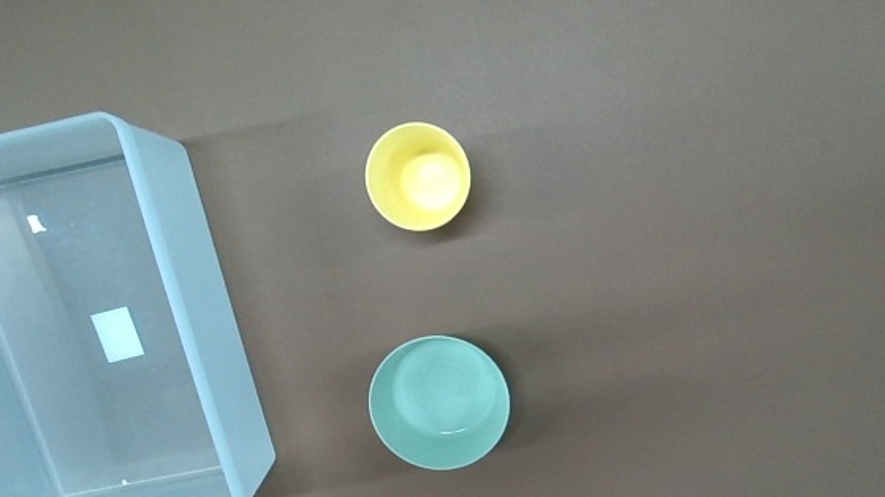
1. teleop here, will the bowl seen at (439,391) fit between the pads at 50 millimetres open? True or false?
false
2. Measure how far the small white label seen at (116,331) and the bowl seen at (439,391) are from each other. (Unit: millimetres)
roughly 300 millimetres
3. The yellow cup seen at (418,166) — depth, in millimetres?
Close to 522 millimetres.
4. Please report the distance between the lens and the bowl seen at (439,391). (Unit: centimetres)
56.5 centimetres.
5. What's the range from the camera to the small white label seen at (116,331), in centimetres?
55.6 centimetres from the camera.
